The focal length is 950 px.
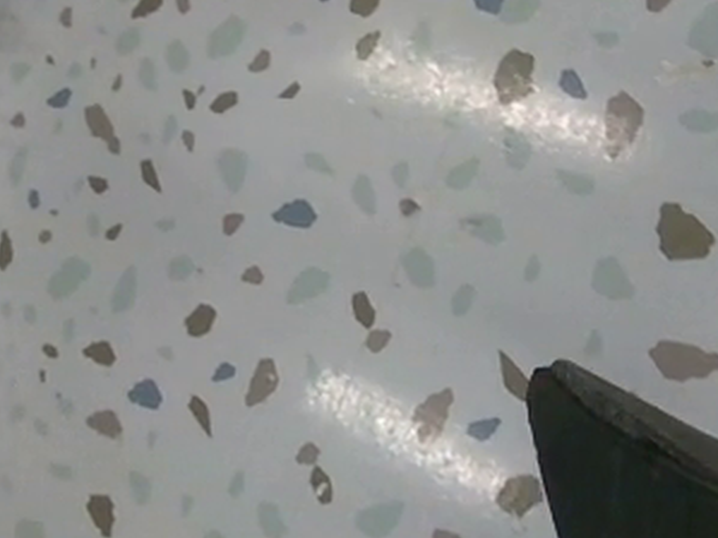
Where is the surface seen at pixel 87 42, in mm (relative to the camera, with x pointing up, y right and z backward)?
(106, -127, -432)

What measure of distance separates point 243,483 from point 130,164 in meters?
0.148

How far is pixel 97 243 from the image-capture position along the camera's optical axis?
0.416 meters

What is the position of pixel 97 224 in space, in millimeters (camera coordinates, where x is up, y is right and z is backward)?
(20, -118, -417)

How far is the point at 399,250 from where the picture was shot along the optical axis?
344 millimetres

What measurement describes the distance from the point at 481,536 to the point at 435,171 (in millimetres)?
126

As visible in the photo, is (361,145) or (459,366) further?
(361,145)

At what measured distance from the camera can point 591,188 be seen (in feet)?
1.029

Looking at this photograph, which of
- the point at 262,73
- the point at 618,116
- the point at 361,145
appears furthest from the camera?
the point at 262,73

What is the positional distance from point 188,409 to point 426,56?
0.168m

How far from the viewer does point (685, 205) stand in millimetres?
300

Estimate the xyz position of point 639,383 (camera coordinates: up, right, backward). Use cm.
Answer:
(-3.5, 8.6, -30.1)

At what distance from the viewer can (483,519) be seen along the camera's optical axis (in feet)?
1.050

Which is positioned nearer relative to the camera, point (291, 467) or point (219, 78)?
point (291, 467)

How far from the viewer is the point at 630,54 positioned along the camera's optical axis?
0.312 metres

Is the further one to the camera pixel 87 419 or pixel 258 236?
pixel 87 419

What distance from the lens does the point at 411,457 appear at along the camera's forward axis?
0.335 m

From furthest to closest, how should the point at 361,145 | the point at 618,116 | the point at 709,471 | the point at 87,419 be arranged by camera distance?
the point at 87,419 → the point at 361,145 → the point at 618,116 → the point at 709,471

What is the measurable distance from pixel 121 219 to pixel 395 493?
172 mm

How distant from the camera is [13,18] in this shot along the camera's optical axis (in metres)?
0.459

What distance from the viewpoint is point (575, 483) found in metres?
0.133

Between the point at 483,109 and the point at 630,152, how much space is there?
5.3 cm

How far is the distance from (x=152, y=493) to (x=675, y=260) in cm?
22.5
